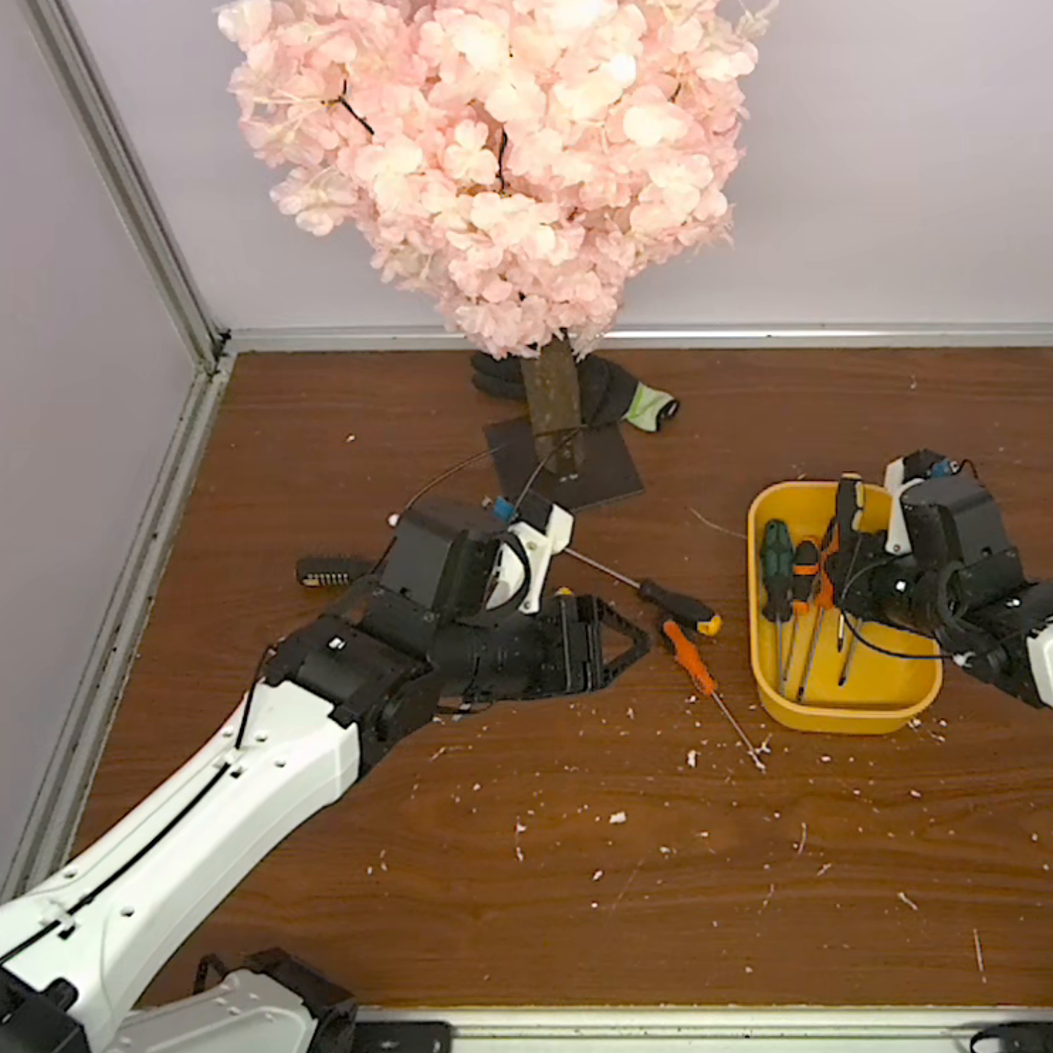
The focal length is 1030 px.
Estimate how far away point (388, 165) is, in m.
0.663
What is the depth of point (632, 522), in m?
1.072
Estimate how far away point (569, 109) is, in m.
0.641
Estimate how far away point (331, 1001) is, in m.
0.663
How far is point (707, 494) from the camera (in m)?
1.103
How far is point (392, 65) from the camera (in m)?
0.616
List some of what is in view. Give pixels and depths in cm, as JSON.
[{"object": "dark metal tree base plate", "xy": [605, 471], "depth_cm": 111.3}, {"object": "black screwdriver yellow cap", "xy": [710, 626], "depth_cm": 96.6}, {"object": "pink artificial blossom tree", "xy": [522, 83], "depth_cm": 62.3}, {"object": "black green work glove", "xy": [610, 396], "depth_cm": 115.5}]
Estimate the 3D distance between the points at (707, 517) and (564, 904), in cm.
40.4
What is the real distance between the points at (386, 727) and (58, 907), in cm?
17.6
